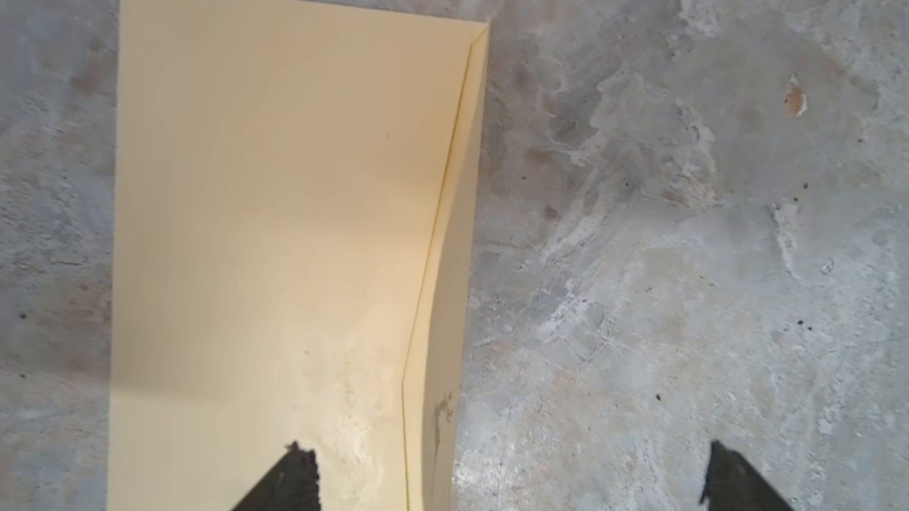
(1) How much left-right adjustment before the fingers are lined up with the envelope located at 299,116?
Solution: 6.3 cm to the left
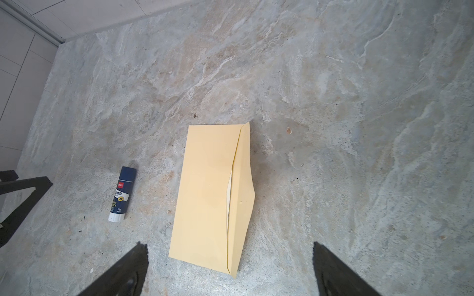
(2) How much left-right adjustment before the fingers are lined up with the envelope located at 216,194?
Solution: 1.7 cm to the left
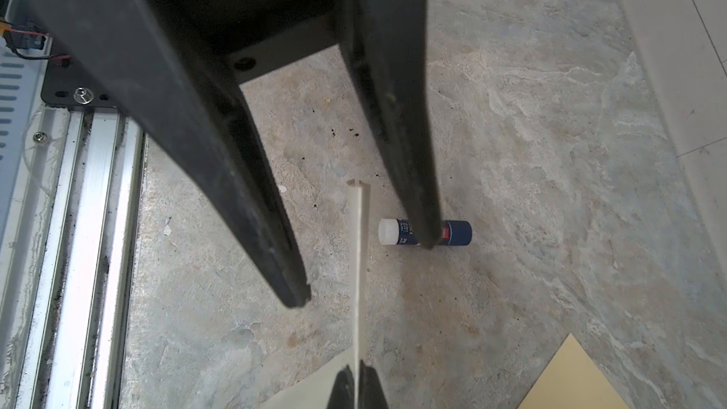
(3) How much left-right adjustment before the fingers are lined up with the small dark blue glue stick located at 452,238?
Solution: 10.4 cm to the right
